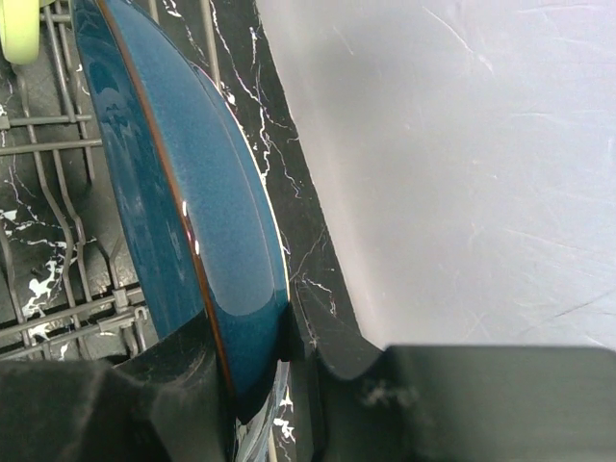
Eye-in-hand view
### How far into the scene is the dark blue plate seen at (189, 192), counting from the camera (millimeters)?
~92 mm

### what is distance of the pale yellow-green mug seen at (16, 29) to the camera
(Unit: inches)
~6.5 in

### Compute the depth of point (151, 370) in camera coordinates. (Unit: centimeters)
~7.0 cm

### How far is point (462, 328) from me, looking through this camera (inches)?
~14.4 in

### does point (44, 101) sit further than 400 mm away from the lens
No

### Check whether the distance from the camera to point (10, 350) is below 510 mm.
Yes

